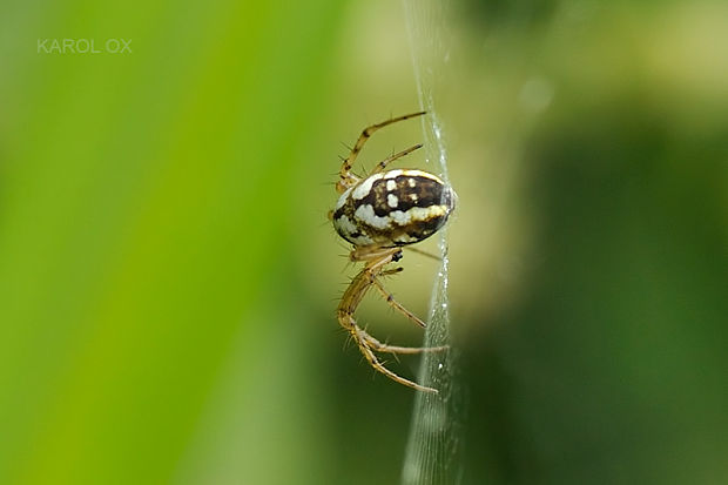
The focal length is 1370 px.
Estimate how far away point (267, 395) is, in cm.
7.5
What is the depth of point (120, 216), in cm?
4.9
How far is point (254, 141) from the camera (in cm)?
5.1
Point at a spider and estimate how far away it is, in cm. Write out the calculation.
Location: (384, 236)
Endpoints: (377, 370), (393, 119)
Size in the image = sqrt((393 - 377)**2 + (370 - 119)**2) = 252 px
True size ~ 1.2 cm
Depth = focal length * true size / size in the image = 1370 * 1.2 / 252 = 6.5 cm
